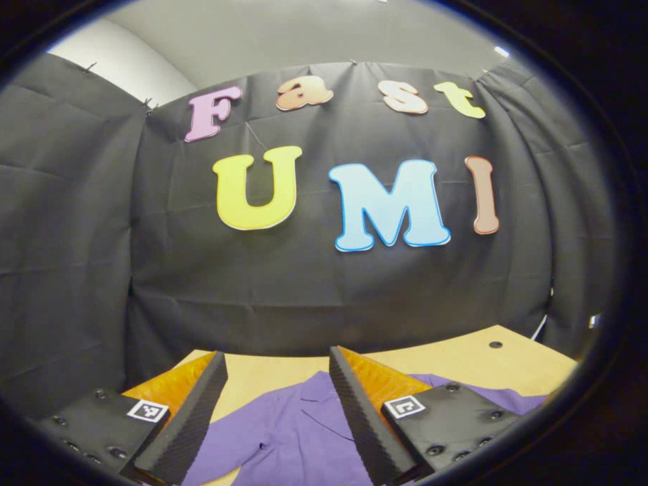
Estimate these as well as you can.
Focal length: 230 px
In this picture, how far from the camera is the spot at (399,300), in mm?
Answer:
Approx. 716 mm
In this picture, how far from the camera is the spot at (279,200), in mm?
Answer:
Approx. 775 mm
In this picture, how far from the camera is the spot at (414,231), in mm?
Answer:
Approx. 728 mm
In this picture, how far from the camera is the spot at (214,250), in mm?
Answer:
Approx. 768 mm
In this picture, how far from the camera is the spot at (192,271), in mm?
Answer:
Approx. 768 mm
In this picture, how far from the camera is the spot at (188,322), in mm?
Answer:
Approx. 754 mm
